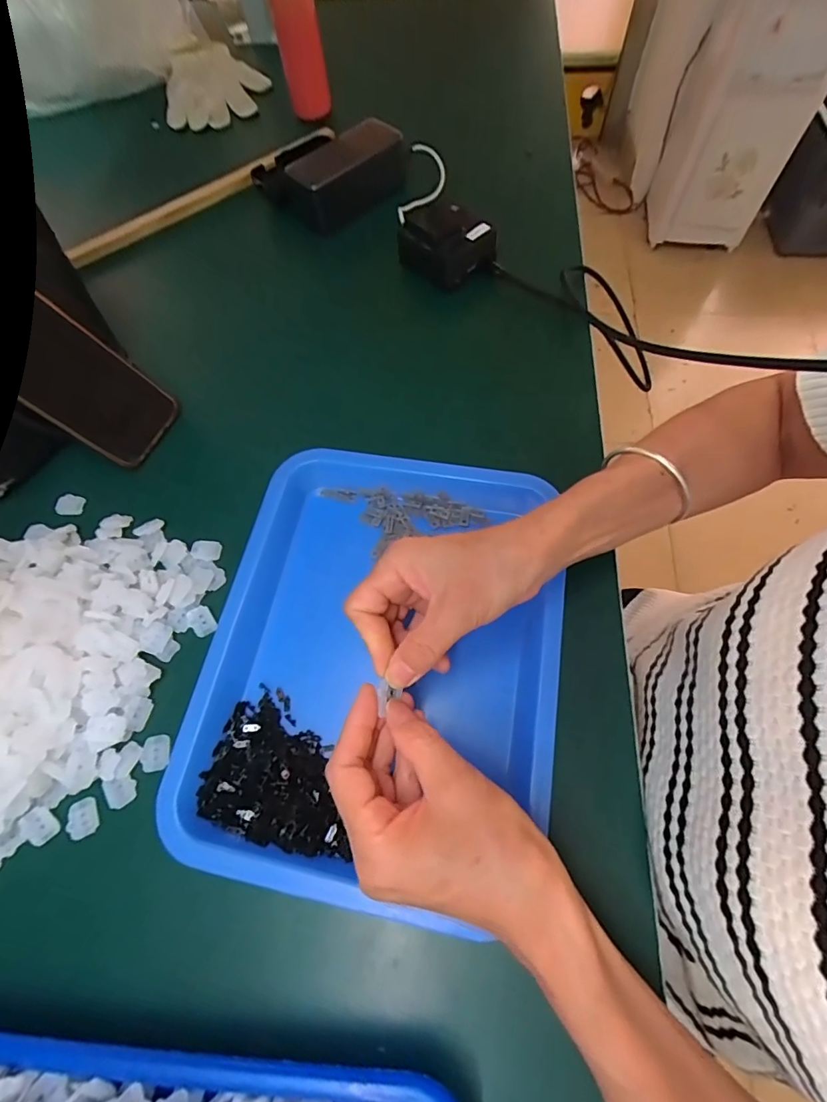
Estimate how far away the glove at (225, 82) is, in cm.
65.1
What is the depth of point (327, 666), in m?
0.302
